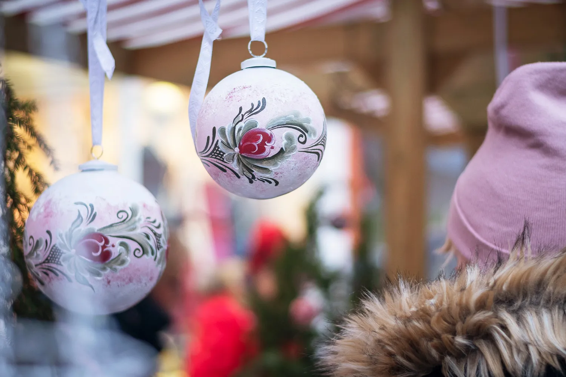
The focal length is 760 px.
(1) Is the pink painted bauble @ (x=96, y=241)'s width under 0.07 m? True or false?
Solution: False.
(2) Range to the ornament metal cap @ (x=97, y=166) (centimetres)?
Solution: Approx. 53 cm.
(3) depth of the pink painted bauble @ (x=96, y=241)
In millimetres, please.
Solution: Approx. 514 mm.
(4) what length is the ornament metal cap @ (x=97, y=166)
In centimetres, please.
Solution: Approx. 3 cm.
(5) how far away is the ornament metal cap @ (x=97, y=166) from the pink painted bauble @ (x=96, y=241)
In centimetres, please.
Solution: Approx. 5 cm.
